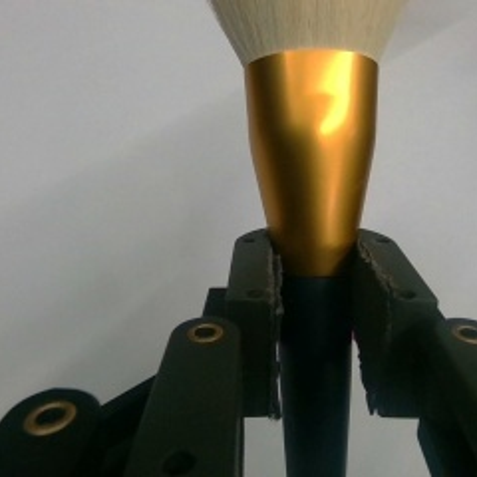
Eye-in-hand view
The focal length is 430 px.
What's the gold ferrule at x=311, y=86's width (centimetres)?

2.1

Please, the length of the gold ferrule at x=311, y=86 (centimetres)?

4.1

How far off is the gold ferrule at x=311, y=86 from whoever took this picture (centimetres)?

7.6

